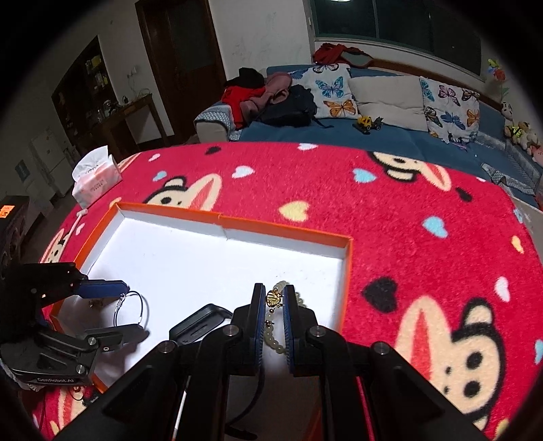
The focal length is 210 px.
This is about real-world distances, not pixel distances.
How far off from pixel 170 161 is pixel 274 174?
232 mm

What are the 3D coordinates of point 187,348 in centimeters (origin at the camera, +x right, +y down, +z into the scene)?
(-3.4, 4.6, 7.0)

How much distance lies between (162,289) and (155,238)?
7.1 cm

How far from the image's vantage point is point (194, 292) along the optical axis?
170 mm

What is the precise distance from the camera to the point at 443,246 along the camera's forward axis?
0.16 metres

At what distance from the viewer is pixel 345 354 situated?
6.4 centimetres

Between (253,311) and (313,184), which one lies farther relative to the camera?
(313,184)

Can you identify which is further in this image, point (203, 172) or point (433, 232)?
point (203, 172)

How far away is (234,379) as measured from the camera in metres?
0.12

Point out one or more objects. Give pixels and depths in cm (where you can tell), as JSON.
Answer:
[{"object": "tissue pack", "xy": [96, 178], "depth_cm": 30.9}, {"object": "pale green bead bracelet", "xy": [268, 331]}, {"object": "red blanket", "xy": [407, 237], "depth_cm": 17.6}]

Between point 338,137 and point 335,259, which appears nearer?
point 335,259

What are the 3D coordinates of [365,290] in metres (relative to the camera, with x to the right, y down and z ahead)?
(0.076, 0.046, 0.154)

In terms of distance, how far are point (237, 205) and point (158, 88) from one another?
2.46 meters

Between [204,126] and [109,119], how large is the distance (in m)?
1.35

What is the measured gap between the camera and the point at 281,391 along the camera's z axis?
11.4 centimetres

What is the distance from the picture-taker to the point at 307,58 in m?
1.25

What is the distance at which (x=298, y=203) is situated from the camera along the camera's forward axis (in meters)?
0.23

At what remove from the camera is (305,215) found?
21.2cm
